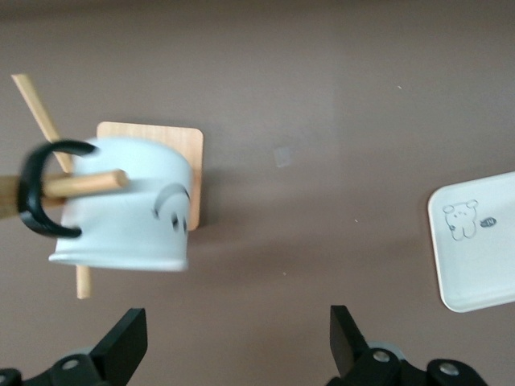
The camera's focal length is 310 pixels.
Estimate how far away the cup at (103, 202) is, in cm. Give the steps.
True size ≈ 8.1 cm
Edges: (100, 267), (107, 137)
Size in the image = √((107 - 100)² + (267 - 137)²) = 130 px
Depth = focal length · true size / size in the image = 310 · 8.1 / 130 = 19.3 cm
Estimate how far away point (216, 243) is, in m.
0.503
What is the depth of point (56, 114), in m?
0.474
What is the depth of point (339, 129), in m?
0.494
